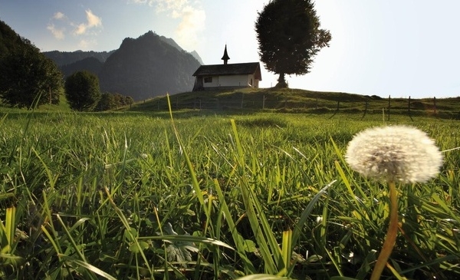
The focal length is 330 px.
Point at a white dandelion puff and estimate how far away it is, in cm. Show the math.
Position in the image: (394, 154)
Opposite edges: (346, 149), (441, 159)
Apparent size = sqrt((441 - 346)**2 + (159 - 149)**2) = 96 px
Actual size ~ 4.8 cm
Depth = focal length * actual size / apparent size = 330 * 4.8 / 96 = 16.5 cm
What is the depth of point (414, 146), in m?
0.167
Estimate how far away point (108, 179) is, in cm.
17.7
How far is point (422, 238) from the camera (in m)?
0.170
